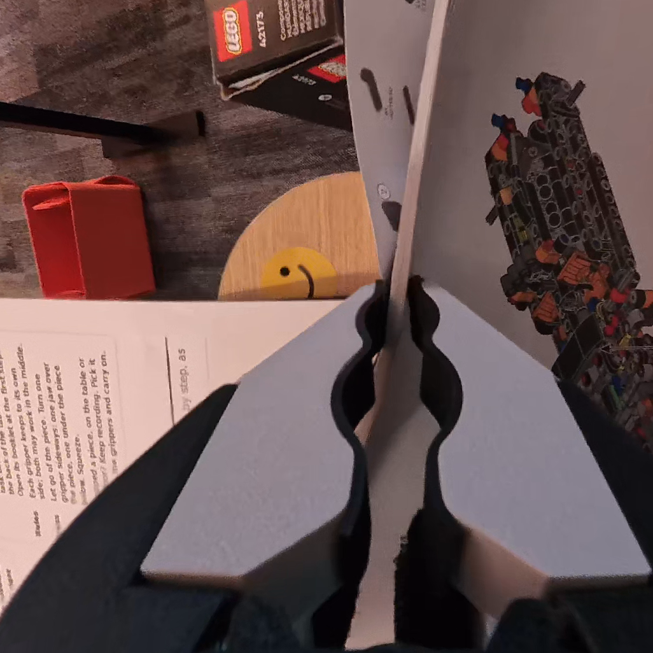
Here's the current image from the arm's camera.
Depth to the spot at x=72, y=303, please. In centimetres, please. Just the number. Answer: 18.4
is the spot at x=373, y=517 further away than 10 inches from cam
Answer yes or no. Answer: No.
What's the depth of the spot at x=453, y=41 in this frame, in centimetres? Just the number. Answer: 14.2
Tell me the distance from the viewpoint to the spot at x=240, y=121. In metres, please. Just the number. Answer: 1.639
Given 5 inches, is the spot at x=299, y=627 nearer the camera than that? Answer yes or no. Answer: Yes.
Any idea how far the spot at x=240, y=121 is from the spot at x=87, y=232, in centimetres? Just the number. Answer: 65.8
